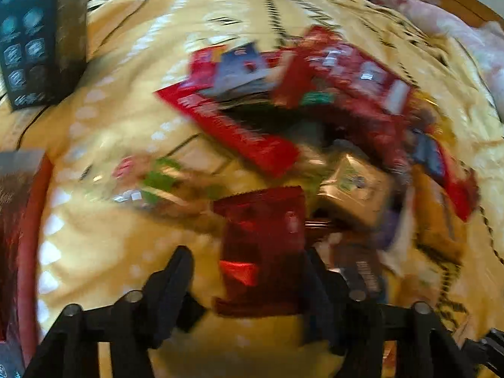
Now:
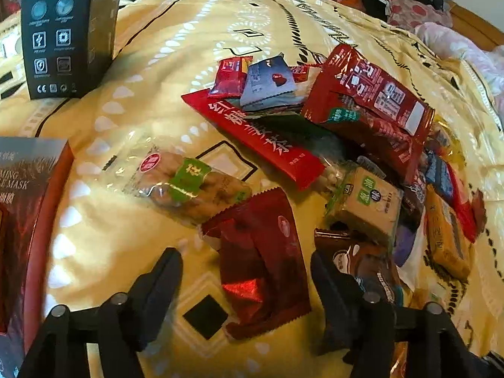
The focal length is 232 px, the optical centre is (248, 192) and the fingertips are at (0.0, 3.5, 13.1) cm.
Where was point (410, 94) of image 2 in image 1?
[391, 73]
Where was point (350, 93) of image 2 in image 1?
[325, 75]
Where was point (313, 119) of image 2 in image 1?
[287, 104]
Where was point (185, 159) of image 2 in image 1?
[158, 158]
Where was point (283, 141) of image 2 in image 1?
[258, 129]
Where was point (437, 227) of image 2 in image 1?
[426, 209]
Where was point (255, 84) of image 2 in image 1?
[227, 74]
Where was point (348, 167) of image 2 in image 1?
[327, 153]
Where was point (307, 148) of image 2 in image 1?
[283, 135]
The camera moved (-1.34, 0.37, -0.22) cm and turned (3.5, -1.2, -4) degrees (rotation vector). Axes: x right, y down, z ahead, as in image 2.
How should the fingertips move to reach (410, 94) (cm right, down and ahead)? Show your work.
Same point in image 1: (391, 73)
Lens distortion: too large to triangulate
Estimated depth ≈ 15.7 cm
Right of the camera ≈ 14.5 cm
Down from the camera ≈ -8.8 cm
Offset = (right, down, depth) − fingertips = (14.5, -8.8, 15.7) − (0.0, 3.5, 13.1) = (14.5, -12.3, 2.6) cm
If I closed now, would that point be between the fingertips? no
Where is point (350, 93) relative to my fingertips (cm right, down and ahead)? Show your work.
Same point in image 1: (325, 75)
Lens distortion: too large to triangulate
Estimated depth ≈ 15.7 cm
Right of the camera ≈ 8.0 cm
Down from the camera ≈ -7.7 cm
Offset = (right, down, depth) − fingertips = (8.0, -7.7, 15.7) − (0.0, 3.5, 13.1) = (8.0, -11.2, 2.6) cm
If I closed now, would that point be between the fingertips? no
